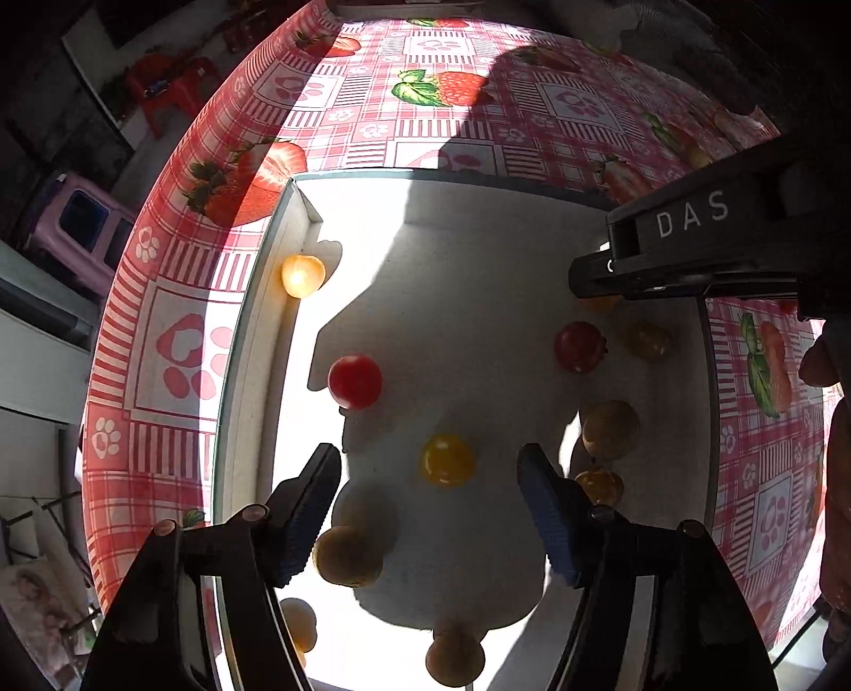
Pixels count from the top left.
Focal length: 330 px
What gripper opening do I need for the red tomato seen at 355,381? 22 millimeters
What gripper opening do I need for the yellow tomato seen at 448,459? 22 millimeters
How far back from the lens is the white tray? 121 millimeters
